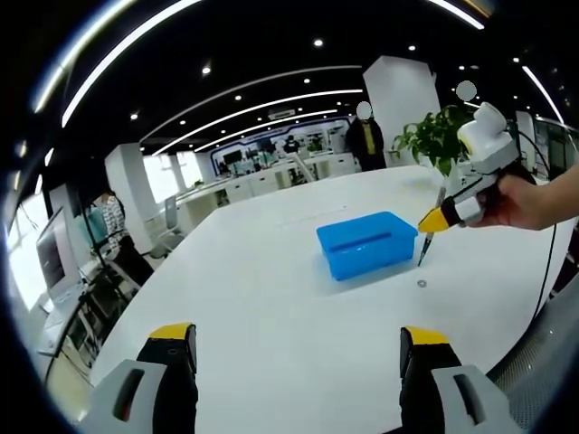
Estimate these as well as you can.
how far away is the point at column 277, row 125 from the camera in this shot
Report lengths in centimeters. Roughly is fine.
Maybe 468 cm.
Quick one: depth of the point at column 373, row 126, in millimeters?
Roughly 2103 mm.
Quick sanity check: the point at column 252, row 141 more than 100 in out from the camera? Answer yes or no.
Yes.
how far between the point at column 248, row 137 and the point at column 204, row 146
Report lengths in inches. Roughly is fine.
Straight line: 55 in.
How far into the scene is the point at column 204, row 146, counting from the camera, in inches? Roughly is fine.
Estimated at 187 in.
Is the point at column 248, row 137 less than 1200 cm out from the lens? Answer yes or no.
Yes.
